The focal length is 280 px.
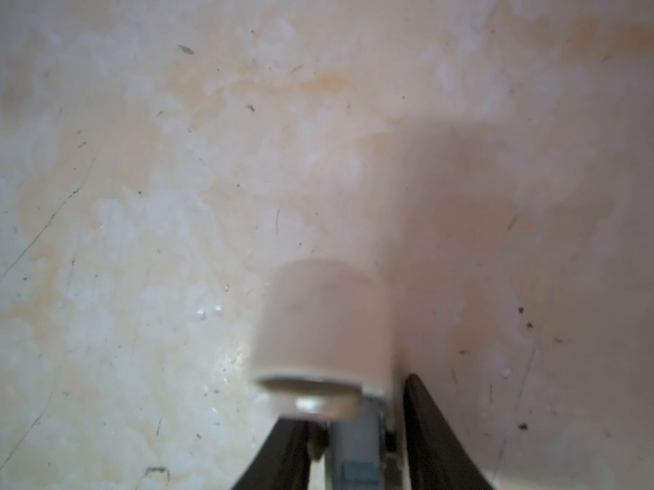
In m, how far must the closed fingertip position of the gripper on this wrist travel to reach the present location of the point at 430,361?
0.029

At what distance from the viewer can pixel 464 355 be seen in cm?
9.0

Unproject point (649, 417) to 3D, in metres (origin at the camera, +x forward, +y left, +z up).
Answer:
(0.076, -0.102, -0.051)

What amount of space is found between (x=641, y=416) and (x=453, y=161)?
0.317ft

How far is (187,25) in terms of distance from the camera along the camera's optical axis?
0.109m

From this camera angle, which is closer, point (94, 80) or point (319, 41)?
point (319, 41)

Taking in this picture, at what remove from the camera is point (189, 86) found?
0.363 ft

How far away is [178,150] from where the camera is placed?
0.114m

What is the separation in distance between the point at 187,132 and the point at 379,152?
75mm

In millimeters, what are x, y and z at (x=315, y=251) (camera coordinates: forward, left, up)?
(102, 4, -2)

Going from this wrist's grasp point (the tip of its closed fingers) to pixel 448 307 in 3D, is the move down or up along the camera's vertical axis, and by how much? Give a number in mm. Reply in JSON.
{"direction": "up", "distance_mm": 29}

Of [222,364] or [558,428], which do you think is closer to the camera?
[558,428]

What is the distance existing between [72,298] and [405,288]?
14.4 centimetres

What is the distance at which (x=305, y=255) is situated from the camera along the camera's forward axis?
10.3 centimetres

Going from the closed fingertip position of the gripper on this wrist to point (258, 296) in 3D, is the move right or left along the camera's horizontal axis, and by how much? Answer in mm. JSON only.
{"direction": "left", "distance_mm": 35}

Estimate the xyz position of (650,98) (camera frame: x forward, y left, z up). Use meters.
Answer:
(0.070, -0.096, 0.041)

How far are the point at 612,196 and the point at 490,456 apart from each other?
90 mm

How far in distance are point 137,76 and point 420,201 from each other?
120 millimetres

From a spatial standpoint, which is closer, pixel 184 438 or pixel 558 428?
pixel 558 428

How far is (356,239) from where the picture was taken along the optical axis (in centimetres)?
9.7

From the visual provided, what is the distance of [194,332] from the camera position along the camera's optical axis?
0.119 metres

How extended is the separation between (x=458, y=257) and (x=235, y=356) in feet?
0.303

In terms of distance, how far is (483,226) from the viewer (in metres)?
0.085

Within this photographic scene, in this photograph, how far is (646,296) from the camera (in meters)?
0.074

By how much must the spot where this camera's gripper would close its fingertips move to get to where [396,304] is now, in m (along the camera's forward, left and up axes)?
(0.001, -0.015, 0.029)
